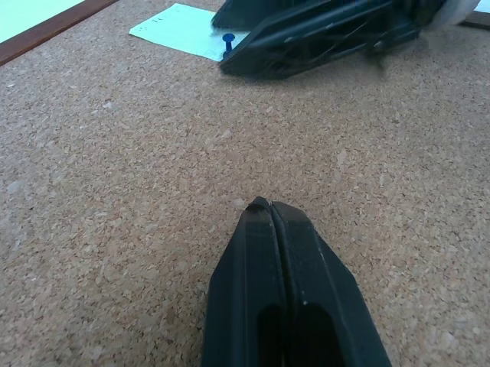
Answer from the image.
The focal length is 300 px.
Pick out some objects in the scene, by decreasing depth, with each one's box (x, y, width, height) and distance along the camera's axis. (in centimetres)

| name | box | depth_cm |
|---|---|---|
| light green paper note | [129, 4, 120, 57] | 18.8 |
| blue push pin | [222, 34, 13, 23] | 16.2 |
| cork board | [0, 0, 490, 367] | 12.1 |

